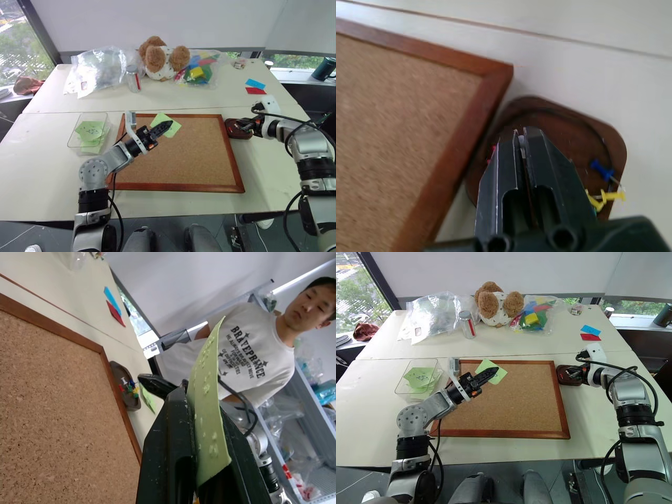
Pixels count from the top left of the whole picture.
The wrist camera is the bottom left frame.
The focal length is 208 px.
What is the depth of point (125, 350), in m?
0.53
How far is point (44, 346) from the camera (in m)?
0.21
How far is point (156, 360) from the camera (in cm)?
96.4
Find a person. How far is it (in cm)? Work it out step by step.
Location: (252, 356)
Endpoints: (233, 305), (287, 381)
Span in the image = √((287 − 233)² + (381 − 305)²) = 93 px
True span ≈ 41.7 cm
Depth = focal length × true span / span in the image = 208 × 41.7 / 93 = 93.3 cm
